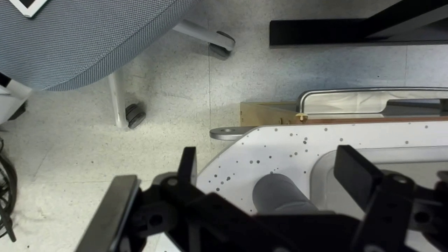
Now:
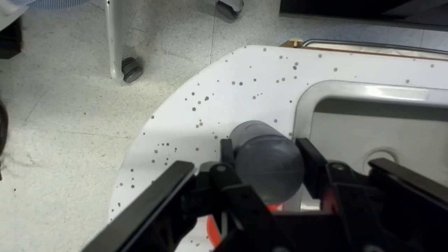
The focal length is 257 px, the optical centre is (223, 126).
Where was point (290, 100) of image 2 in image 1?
[304, 171]
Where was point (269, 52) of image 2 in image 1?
[280, 131]
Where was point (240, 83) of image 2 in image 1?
[258, 161]
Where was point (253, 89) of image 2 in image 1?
[270, 165]
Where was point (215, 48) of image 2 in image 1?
[212, 85]
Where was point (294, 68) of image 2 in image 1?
[304, 142]
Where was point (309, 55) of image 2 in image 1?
[316, 129]
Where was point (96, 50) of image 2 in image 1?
[98, 100]
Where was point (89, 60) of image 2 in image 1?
[92, 110]
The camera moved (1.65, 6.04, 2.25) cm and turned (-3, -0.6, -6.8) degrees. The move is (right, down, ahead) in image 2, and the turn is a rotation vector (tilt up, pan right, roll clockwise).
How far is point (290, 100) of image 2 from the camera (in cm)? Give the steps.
In image 1: (304, 171)
Lens distortion: small
With the camera's turn undone = (304, 171) rotated by (3, 0.6, 6.8) degrees = (301, 167)
Shift in y = 167 - 100 = 67 px
Pixels from centre = 167 - 126 = 41 px
Depth = (focal length * move down - pixels from centre * move ahead) / shift = (257 * 6.04 - 41 * 2.25) / 67 = (1552.28 - 92.25) / 67 = 1460.03 / 67 = 21.8 cm
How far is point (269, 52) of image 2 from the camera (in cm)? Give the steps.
In image 1: (280, 131)
Lens distortion: small
With the camera's turn undone = (280, 131) rotated by (3, 0.6, 6.8) degrees = (283, 124)
Shift in y = 124 - 52 = 72 px
Pixels from centre = 124 - 126 = -2 px
Depth = (focal length * move down - pixels from centre * move ahead) / shift = (257 * 6.04 - (-2) * 2.25) / 72 = (1552.28 - (-4.5)) / 72 = 1556.78 / 72 = 21.6 cm
